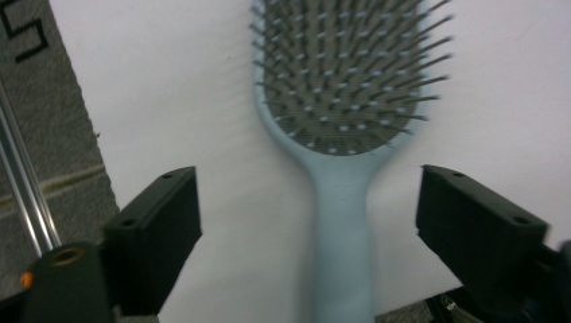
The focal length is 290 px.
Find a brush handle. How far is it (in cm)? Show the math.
Position in the image: (344, 306)
Opposite edges: (315, 246), (369, 246)
Apparent span = 369 - 315 = 54 px
Real span ~ 2.3 cm
Distance = focal length * real span / apparent span = 290 * 2.3 / 54 = 12.4 cm
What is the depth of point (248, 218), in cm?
13.9
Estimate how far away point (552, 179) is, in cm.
12.6
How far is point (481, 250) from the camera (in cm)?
7.1
